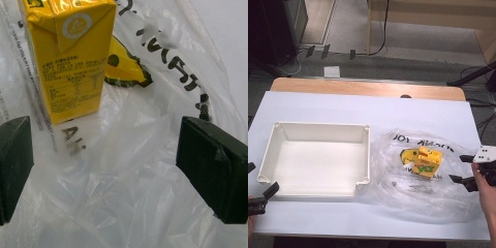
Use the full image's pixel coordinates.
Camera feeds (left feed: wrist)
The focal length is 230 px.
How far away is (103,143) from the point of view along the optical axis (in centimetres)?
18.0

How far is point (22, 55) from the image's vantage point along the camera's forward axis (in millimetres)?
202

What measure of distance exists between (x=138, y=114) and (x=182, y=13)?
8.4 cm

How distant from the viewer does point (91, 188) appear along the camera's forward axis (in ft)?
0.532

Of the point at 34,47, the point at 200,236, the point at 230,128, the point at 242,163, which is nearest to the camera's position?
the point at 242,163

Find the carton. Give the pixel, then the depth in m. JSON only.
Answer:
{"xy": [67, 57], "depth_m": 0.117}

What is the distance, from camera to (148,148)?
0.184 meters

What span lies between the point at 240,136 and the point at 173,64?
0.246ft

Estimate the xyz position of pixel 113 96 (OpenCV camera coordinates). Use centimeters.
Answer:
(-1.0, -2.5, 20.4)

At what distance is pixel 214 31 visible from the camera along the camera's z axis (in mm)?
269

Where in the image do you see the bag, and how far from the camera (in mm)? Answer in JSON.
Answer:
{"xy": [122, 196], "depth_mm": 165}

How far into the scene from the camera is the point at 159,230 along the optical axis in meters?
0.160

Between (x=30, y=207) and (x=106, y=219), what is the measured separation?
54 mm

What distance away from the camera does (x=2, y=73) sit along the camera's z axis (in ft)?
0.625

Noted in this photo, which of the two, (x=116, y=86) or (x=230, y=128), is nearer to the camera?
(x=230, y=128)

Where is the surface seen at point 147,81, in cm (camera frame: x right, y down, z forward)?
(2.0, -3.9, 21.0)

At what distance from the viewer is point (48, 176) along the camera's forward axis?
159mm

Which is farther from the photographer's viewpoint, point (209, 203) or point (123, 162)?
point (123, 162)
